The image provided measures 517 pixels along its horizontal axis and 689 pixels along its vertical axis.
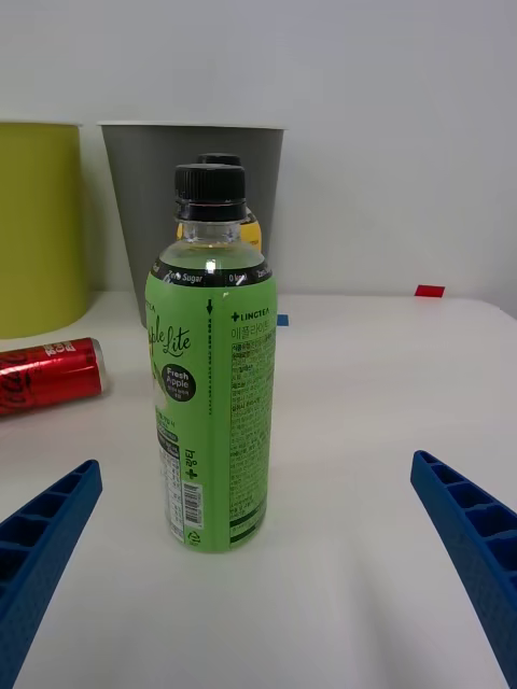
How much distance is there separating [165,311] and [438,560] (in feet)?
0.702

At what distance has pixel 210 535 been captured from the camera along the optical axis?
0.236 meters

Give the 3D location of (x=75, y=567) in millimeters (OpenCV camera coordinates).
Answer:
(-102, 126, 236)

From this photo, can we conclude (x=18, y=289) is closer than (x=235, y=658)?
No

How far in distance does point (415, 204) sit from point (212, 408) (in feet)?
1.703

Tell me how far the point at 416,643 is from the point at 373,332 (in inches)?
14.76

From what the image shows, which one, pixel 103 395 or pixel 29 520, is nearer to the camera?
pixel 29 520

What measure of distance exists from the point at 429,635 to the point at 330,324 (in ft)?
1.262

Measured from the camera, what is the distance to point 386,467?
31.6cm

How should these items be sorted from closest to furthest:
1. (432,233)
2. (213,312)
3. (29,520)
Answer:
(29,520) → (213,312) → (432,233)

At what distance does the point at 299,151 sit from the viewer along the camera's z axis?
550 mm

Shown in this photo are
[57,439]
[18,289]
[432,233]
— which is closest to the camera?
[57,439]

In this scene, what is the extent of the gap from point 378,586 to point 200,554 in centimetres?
10.2

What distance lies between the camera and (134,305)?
0.594 meters

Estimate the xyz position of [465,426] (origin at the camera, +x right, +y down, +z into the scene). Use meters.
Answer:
(0.181, 0.071, 0.365)

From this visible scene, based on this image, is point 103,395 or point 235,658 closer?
point 235,658

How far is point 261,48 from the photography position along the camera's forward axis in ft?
1.608

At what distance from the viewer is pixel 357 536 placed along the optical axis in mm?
260

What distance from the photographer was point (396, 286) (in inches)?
25.77

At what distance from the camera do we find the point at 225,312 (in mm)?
174

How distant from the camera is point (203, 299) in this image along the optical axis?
6.76 inches

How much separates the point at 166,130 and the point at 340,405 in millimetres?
295

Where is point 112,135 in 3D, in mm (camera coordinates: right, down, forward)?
(-140, -205, 407)
